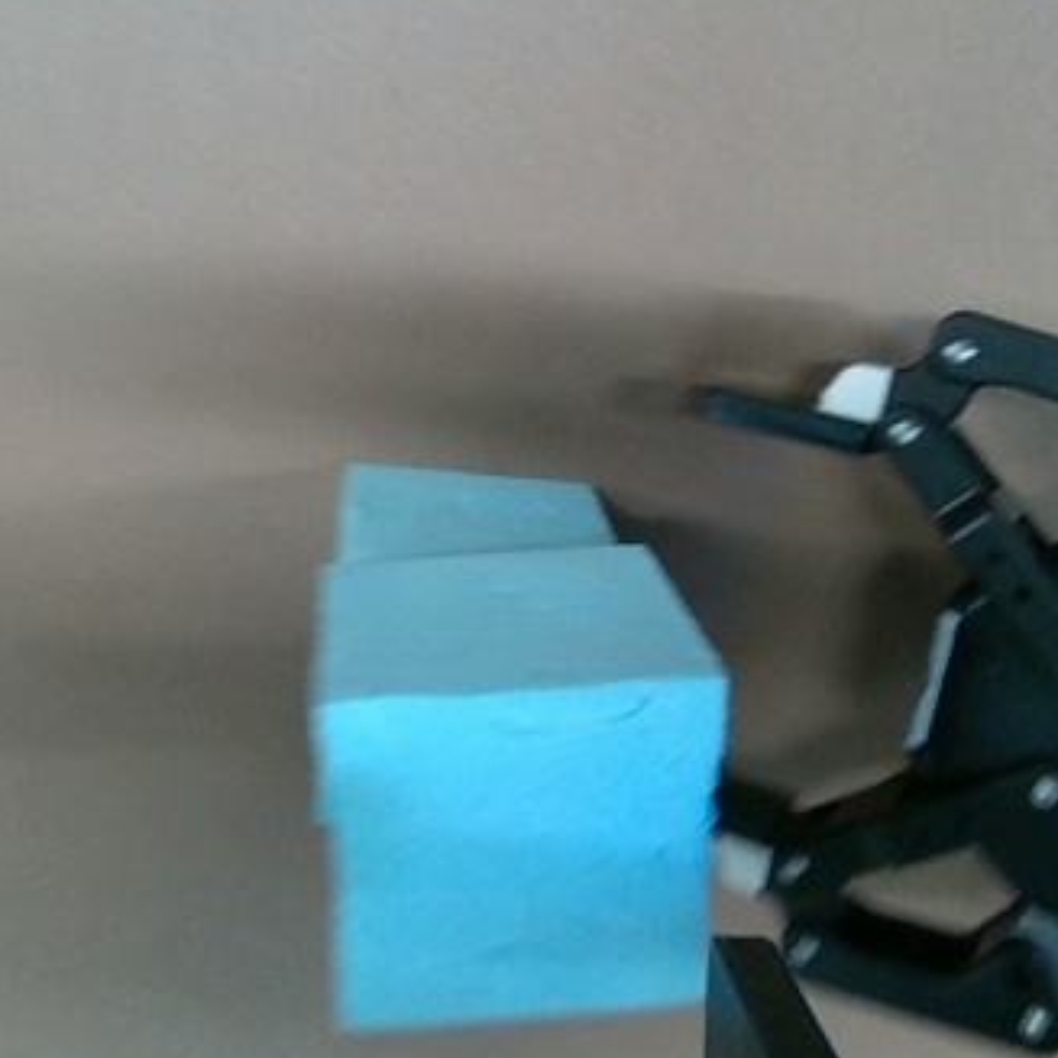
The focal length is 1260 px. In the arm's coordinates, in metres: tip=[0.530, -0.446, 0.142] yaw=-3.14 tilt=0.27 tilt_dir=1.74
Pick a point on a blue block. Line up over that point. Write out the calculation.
Blue block: at (399, 509)
Where the gripper would land: (344, 815)
Gap right in the picture ~ 0.012 m
Gap up in the picture ~ 0.015 m
Picture right, in the arm's axes = (cos(yaw), sin(yaw)) = (cos(-3.14), sin(-3.14)) = (-1.000, -0.002)
Picture up, in the arm's axes = (-sin(yaw), cos(yaw)) = (0.002, -1.000)
Move = gap right * picture right + gap up * picture up = 0.012 * (-1.000, -0.002) + 0.015 * (0.002, -1.000) = (-0.012, -0.015) m
New position = tip + move = (0.530, -0.446) + (-0.012, -0.015) = (0.518, -0.461) m
Length of the move = sqrt((-0.012)**2 + (-0.015)**2) = 0.019 m
Lined up to begin with (within 0.02 m)? 0.019 < 0.02, so yes
